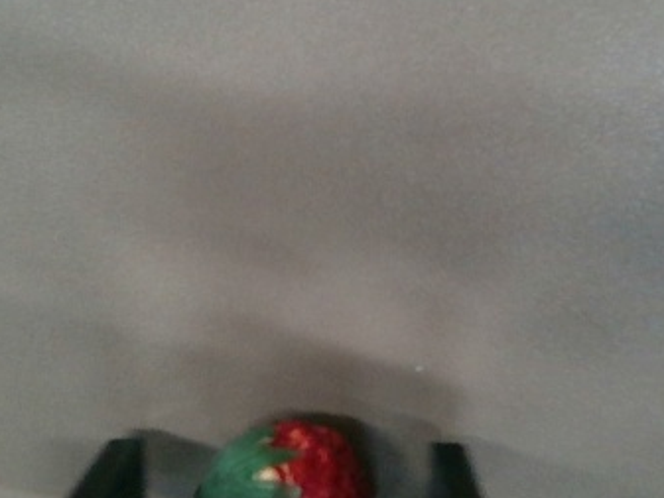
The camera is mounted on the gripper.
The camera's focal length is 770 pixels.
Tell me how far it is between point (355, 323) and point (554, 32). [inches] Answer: 2.6 in
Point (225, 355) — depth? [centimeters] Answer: 15.1 cm
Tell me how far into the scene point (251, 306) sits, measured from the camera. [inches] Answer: 5.8 in
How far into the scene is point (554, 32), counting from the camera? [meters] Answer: 0.131 m
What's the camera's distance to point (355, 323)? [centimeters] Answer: 14.8 cm
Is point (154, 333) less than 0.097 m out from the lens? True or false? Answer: false
